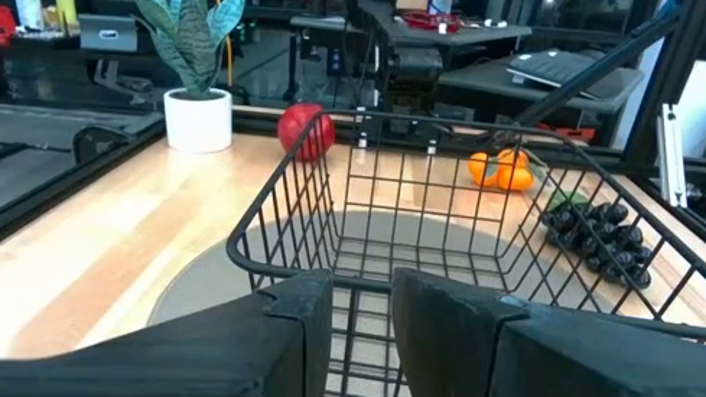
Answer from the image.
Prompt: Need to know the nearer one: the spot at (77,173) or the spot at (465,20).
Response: The spot at (77,173).

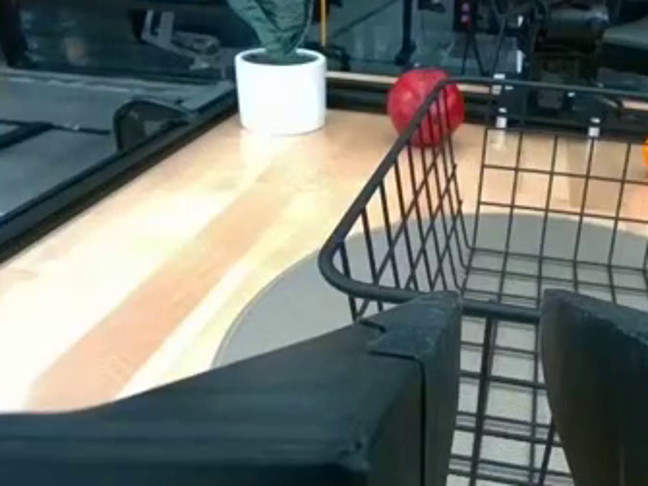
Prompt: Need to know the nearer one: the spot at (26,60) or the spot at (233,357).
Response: The spot at (233,357).

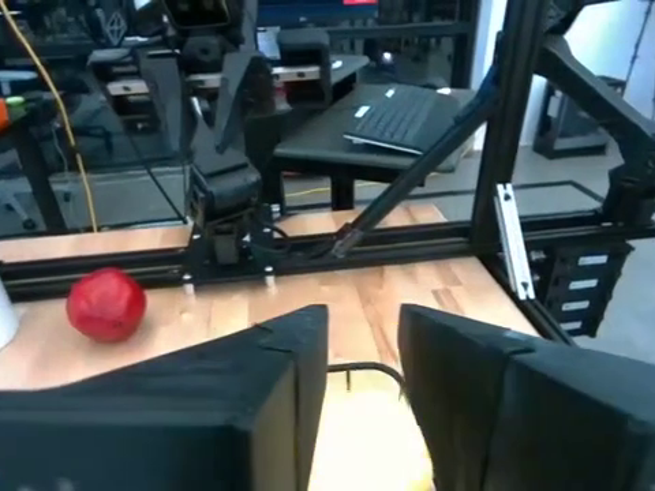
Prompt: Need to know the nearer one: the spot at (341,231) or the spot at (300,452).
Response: The spot at (300,452).

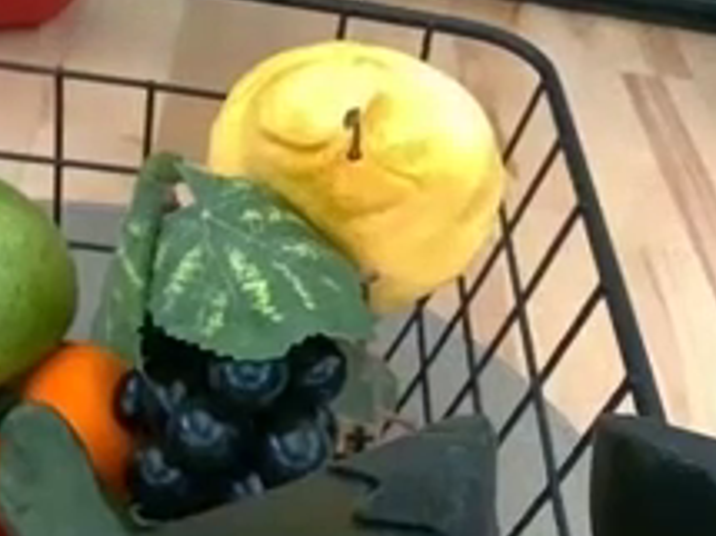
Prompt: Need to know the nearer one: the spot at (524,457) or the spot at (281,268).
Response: The spot at (281,268).

